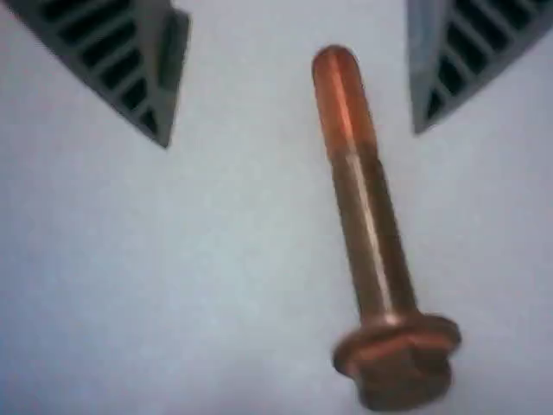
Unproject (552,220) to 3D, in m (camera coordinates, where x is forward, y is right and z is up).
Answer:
(0.179, 0.127, -0.006)

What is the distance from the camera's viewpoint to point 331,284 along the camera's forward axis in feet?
0.654

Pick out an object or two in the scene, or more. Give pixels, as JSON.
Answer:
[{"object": "bolt", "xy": [362, 225]}]

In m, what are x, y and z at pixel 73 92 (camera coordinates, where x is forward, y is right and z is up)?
(0.161, -0.083, 0.047)

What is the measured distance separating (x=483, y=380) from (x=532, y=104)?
15.7cm

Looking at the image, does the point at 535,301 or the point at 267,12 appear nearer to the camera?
the point at 267,12

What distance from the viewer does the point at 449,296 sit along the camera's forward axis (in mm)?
200

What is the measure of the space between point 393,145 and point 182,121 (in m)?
0.090

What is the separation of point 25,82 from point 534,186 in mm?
220

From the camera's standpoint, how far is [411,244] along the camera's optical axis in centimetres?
18.8

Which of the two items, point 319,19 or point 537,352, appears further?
point 537,352

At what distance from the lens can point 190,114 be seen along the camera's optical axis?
0.163 meters

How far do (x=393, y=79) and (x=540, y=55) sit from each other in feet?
0.184

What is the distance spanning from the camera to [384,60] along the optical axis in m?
0.151

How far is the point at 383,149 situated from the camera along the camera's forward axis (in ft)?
0.548

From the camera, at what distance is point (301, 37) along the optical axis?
14.8cm

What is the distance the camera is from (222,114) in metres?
0.163
